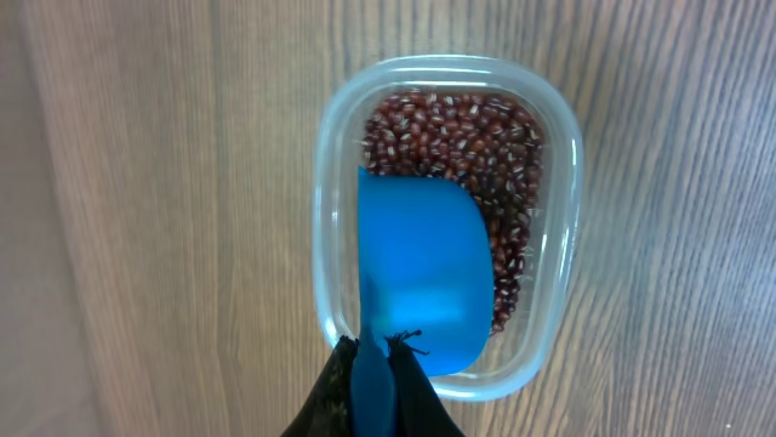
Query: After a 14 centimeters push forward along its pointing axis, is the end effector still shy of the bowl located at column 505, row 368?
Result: No
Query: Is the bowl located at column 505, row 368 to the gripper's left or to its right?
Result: Right
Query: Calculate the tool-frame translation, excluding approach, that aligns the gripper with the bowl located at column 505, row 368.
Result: Right by 5.8 centimeters; down by 7.5 centimeters
